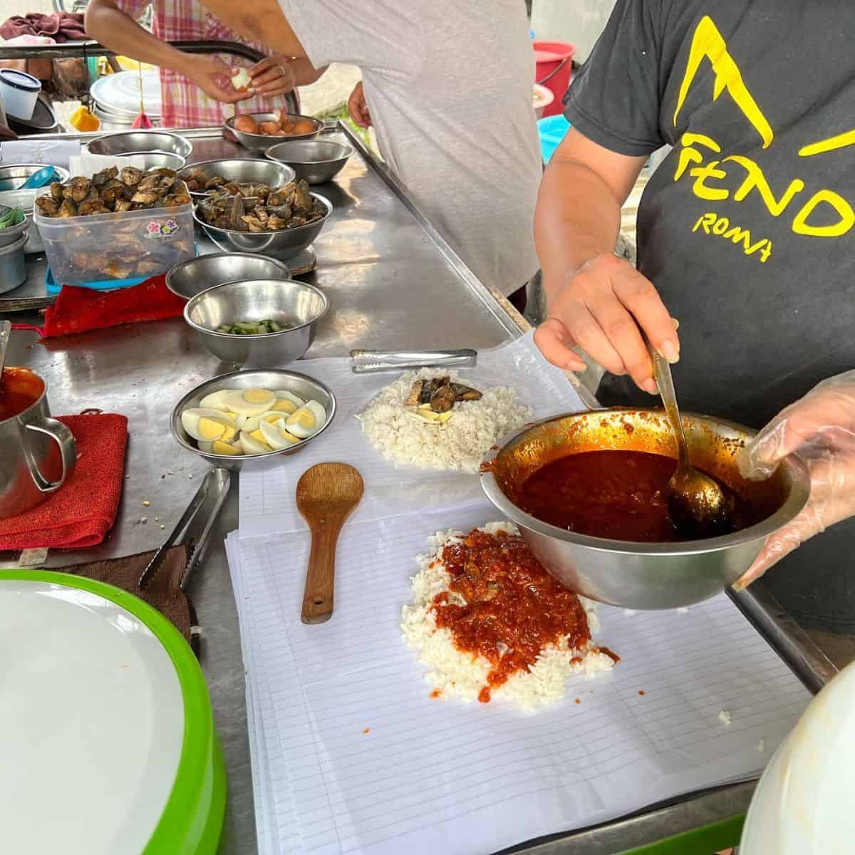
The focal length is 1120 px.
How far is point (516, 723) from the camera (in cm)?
96.3
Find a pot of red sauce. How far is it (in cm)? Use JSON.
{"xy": [627, 506], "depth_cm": 102.5}
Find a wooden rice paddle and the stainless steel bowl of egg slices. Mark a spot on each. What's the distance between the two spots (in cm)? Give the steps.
Wooden rice paddle: at (324, 525), depth: about 113.2 cm
Stainless steel bowl of egg slices: at (251, 415), depth: about 123.3 cm
Difference in the image plane: about 14.3 cm
Depth difference = 123.3 - 113.2 = 10.1 cm
Total distance = sqrt(difference in the image plane^2 + depth difference^2) = sqrt(14.3^2 + 10.1^2) = 17.5 cm
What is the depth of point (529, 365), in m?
1.406
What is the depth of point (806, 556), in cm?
120.0
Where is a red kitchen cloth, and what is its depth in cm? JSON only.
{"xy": [107, 308], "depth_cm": 146.4}
